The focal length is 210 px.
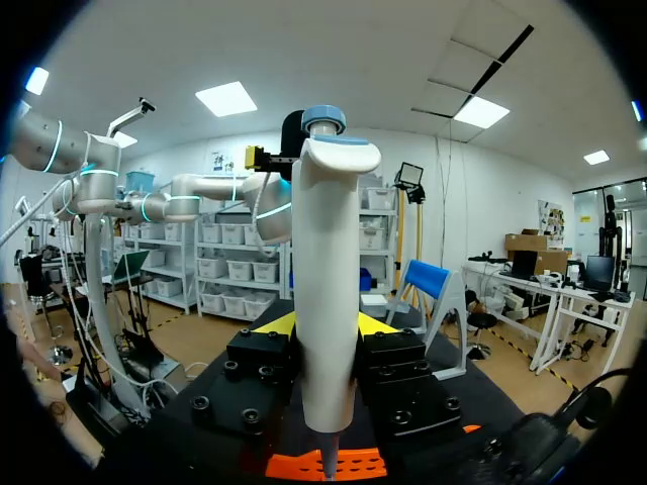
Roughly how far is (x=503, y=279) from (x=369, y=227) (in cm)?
150.8

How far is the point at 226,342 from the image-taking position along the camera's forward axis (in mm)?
1788

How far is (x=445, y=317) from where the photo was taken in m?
2.466

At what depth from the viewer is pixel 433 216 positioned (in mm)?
2647

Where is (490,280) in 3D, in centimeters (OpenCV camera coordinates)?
(245.5, 65.9, 248.6)

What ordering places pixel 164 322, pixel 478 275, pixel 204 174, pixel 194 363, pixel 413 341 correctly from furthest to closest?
1. pixel 204 174
2. pixel 478 275
3. pixel 164 322
4. pixel 194 363
5. pixel 413 341

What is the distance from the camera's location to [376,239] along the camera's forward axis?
2.168 m

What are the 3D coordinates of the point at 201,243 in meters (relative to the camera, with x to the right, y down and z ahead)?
(-1.549, 0.076, 2.288)

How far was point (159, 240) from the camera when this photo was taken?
229.0 centimetres

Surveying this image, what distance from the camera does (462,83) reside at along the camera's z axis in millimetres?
1391

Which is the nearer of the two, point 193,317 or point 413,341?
point 413,341

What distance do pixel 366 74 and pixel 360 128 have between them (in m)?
1.131

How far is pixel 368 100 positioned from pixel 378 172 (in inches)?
38.34

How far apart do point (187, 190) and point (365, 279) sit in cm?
183.8

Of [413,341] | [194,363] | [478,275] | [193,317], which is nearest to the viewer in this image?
[413,341]

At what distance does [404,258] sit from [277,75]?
8.555 feet

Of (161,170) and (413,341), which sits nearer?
(413,341)

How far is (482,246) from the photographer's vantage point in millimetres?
2622

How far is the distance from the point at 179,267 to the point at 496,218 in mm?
5079

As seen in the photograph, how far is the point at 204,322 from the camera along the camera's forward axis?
2.122m

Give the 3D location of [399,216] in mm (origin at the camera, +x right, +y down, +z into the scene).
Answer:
(734, -206, 2099)

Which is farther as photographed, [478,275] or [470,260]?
[478,275]

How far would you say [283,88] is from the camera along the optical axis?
1854 mm
